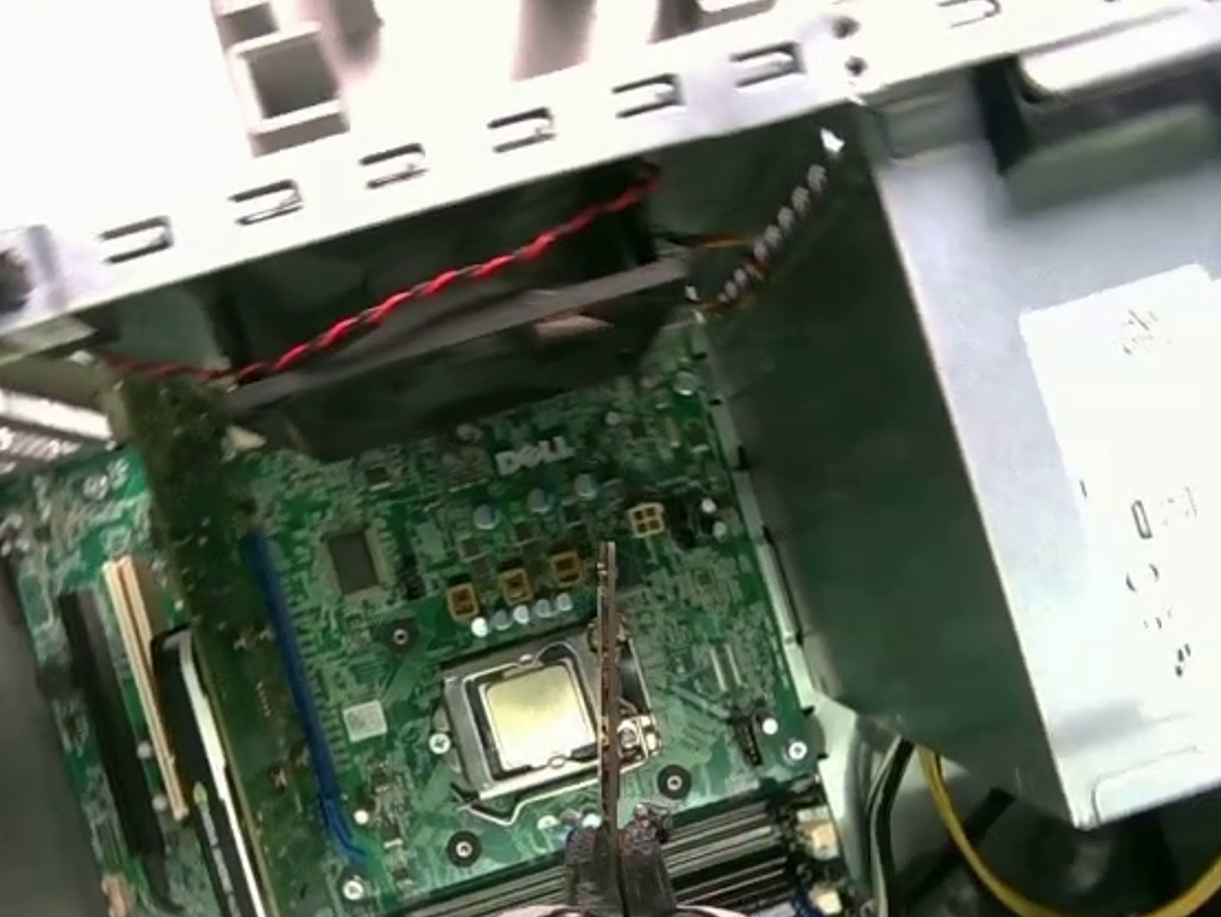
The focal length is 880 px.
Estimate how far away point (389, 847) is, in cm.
29.5
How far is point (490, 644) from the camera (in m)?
0.298
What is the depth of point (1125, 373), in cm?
16.3
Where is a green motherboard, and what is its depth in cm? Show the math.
Pixel: (389, 605)
Opposite edges: (59, 731), (750, 526)
Apparent size = √((750 − 59)² + (731 − 526)²) = 721 px
Real size ≈ 24.5 cm
Depth = focal length × real size / apparent size = 880 × 24.5 / 721 = 29.9 cm
